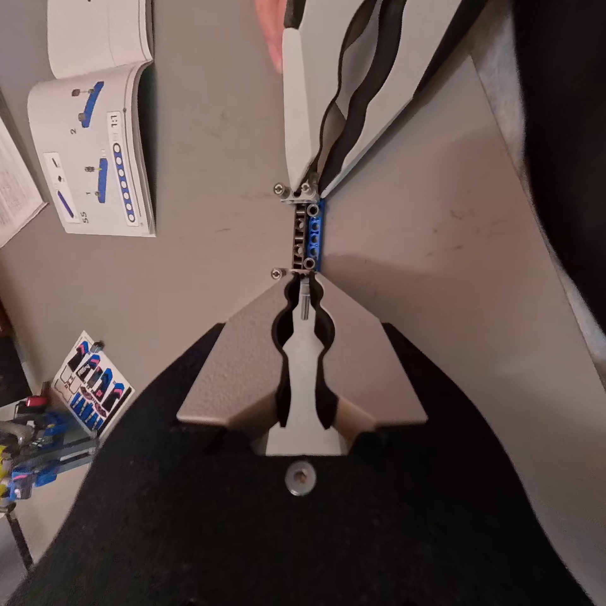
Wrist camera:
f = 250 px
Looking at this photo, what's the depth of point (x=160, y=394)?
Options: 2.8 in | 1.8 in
2.8 in
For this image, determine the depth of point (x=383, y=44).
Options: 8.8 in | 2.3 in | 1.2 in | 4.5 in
4.5 in
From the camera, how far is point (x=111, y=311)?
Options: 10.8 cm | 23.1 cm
23.1 cm
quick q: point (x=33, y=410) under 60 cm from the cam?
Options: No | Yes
Yes
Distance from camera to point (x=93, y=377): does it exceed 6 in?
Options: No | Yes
Yes
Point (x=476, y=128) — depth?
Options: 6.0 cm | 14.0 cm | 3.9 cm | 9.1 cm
14.0 cm
